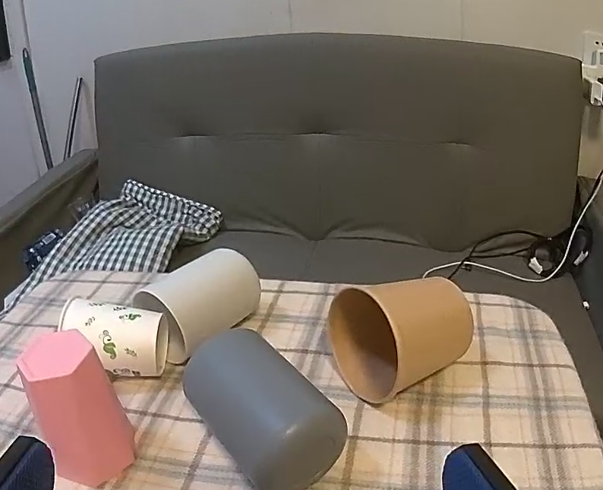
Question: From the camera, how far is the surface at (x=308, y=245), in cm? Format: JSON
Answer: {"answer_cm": 101.3}

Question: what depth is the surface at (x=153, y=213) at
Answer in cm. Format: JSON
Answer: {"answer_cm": 106.7}

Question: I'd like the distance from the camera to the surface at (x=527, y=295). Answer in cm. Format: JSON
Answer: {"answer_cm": 83.5}

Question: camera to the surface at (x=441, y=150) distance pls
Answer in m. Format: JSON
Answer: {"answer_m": 0.940}

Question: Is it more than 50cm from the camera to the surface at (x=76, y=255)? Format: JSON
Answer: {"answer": true}

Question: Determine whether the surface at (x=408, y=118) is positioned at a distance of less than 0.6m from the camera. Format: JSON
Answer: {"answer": false}

